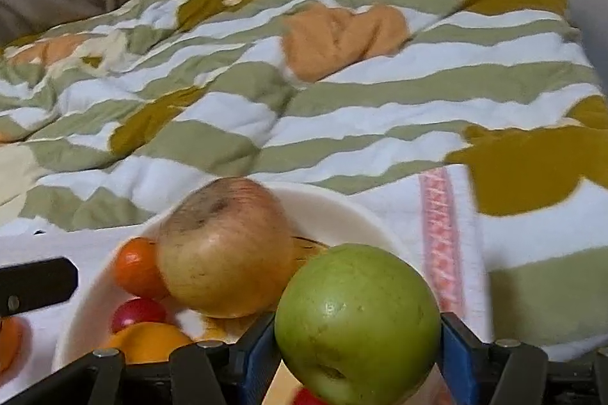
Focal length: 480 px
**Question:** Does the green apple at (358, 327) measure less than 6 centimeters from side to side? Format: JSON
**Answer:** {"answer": true}

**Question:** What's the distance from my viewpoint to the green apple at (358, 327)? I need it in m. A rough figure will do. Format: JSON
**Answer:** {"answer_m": 0.11}

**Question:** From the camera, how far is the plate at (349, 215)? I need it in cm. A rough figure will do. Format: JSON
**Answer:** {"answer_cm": 25}

